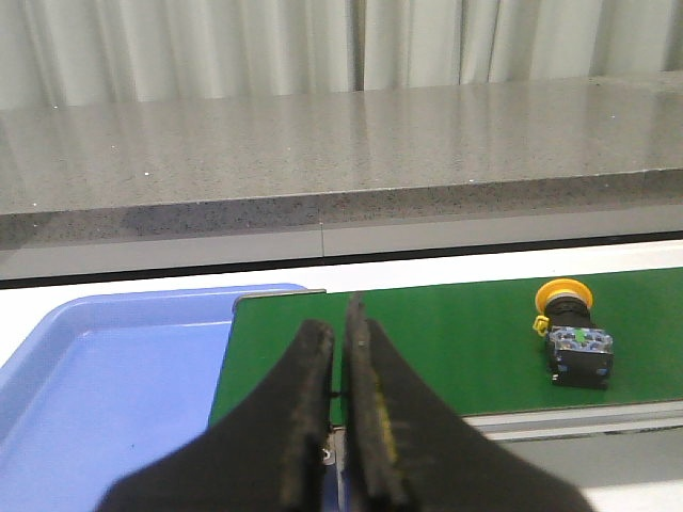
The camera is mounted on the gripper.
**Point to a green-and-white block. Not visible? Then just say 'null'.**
null

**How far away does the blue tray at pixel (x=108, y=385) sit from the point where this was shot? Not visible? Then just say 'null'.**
Around 0.457 m.

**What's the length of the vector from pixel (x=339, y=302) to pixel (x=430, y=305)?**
Around 0.074 m.

